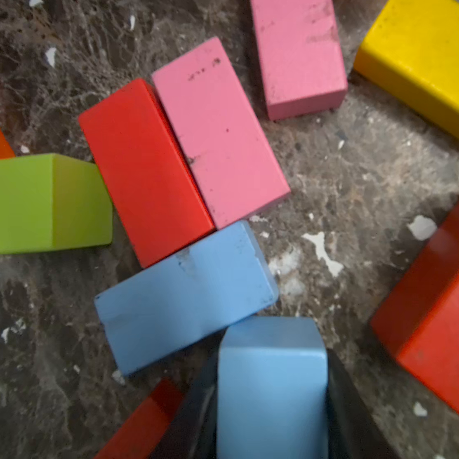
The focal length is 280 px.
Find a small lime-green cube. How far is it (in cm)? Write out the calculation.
Location: (41, 202)
Endpoints: (36, 155), (42, 251)
Span in pixels = sqrt((42 - 36)^2 + (251 - 155)^2) = 96 px
True span ≈ 2.9 cm
Distance = focal length * true span / span in pixels = 280 * 2.9 / 96 = 8.5 cm
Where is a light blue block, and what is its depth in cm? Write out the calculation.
Location: (205, 288)
Endpoints: (106, 335), (264, 258)
Span in pixels = sqrt((264 - 106)^2 + (335 - 258)^2) = 176 px
True span ≈ 6.2 cm
Distance = focal length * true span / span in pixels = 280 * 6.2 / 176 = 9.9 cm
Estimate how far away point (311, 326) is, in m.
0.09
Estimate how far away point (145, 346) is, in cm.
9.6
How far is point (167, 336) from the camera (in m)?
0.10
